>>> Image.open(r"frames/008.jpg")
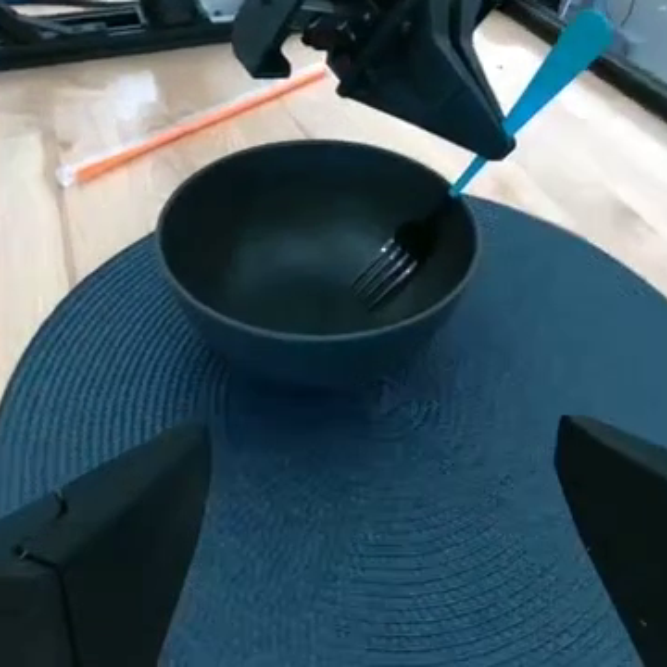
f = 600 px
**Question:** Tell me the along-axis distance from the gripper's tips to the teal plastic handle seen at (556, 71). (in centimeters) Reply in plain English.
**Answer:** 16.6 cm more.

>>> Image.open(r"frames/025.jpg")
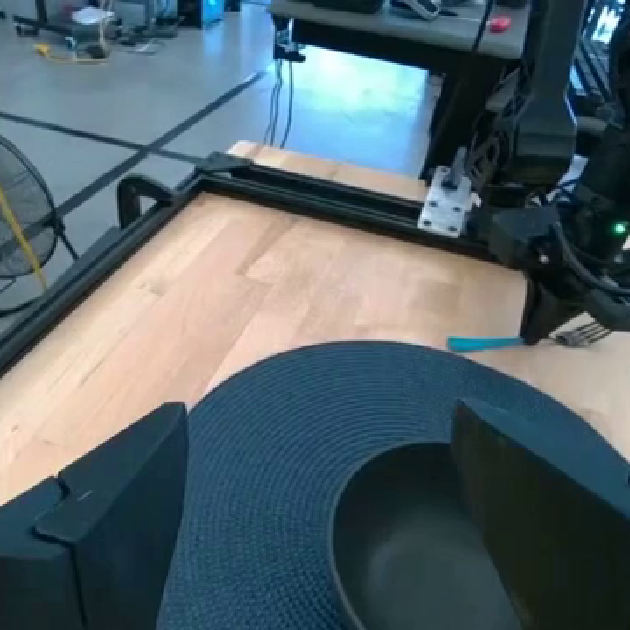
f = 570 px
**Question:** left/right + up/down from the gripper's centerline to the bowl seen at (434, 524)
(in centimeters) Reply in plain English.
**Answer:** Adjust 9.7 cm to the right and 18.6 cm down.

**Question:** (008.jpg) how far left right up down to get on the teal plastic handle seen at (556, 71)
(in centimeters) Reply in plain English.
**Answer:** Approximately 8.3 cm to the right and 7.1 cm up.

